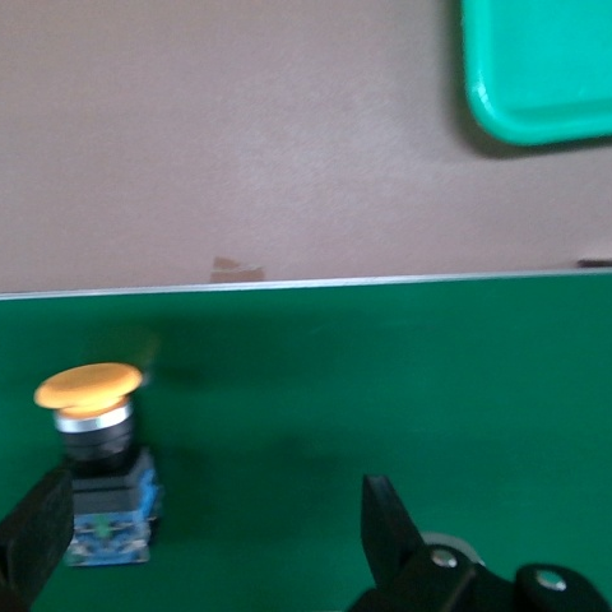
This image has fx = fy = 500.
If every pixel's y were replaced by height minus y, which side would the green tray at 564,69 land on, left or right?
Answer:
right
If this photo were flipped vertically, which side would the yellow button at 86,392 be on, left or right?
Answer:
left
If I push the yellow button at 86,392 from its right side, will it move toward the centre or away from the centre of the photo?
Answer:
away from the centre
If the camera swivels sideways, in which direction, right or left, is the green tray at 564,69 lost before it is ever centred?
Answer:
left
